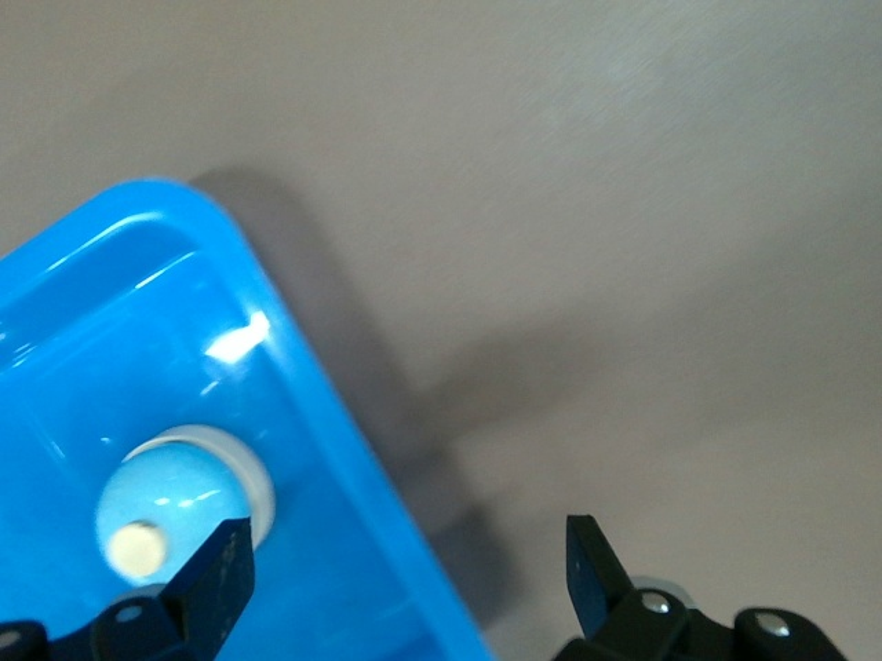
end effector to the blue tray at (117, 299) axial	62 millimeters
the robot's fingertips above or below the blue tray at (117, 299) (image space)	below
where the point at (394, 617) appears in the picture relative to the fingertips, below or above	below
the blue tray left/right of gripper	left
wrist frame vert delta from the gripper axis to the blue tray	up by 67 millimeters
